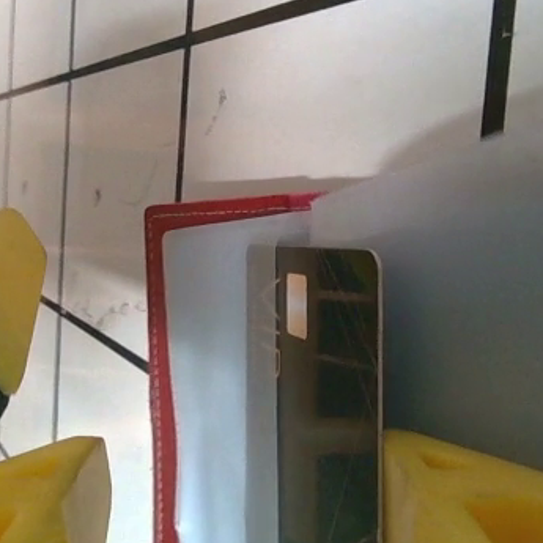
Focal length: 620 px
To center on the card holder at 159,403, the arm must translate left.
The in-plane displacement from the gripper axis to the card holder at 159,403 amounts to 20 millimeters to the left and 51 millimeters down.
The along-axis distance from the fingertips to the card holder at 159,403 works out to 71 millimeters.
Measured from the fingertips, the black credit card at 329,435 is 19 millimeters away.
